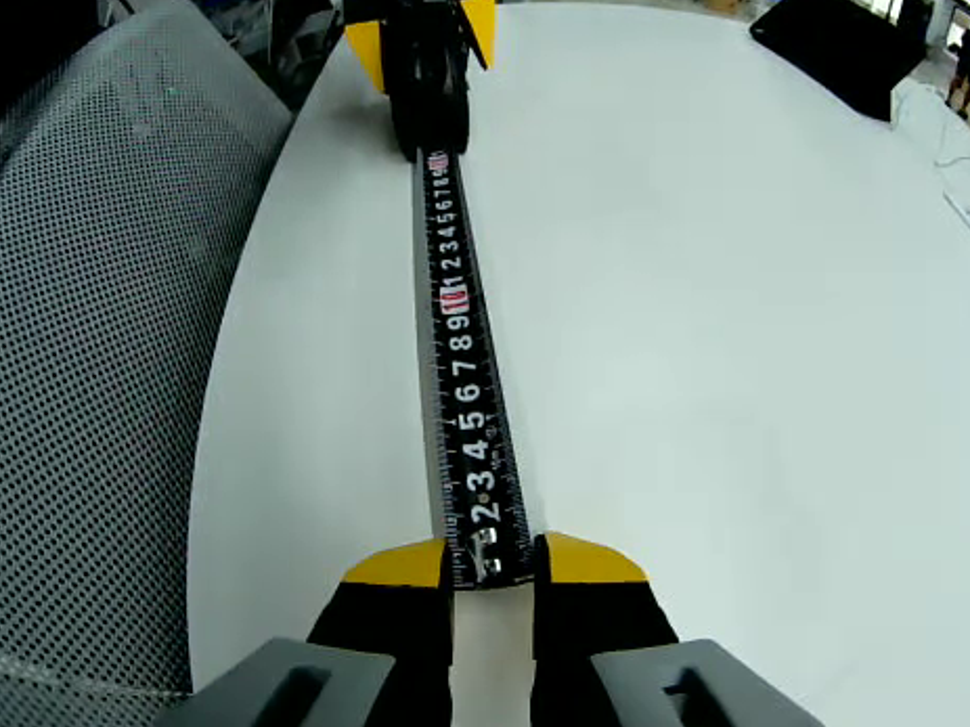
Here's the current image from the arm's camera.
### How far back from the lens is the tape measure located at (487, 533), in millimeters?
118 mm.

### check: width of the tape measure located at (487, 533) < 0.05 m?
Yes.

